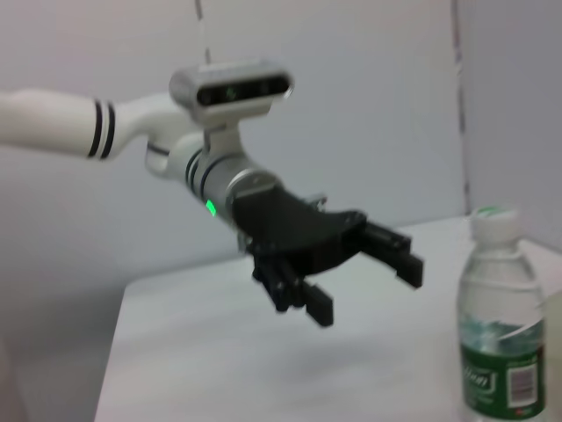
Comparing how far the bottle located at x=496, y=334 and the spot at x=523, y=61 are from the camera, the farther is the spot at x=523, y=61.
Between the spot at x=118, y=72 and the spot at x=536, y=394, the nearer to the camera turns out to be the spot at x=536, y=394.
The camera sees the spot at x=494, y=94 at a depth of 0.819 m.
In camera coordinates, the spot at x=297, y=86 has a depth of 0.851 m.
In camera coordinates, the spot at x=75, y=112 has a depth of 0.478 m.
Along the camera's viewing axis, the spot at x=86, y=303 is 0.846 m out.
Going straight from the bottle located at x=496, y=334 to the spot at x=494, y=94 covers 0.545 m.
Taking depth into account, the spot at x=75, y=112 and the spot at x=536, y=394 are 0.436 m apart.
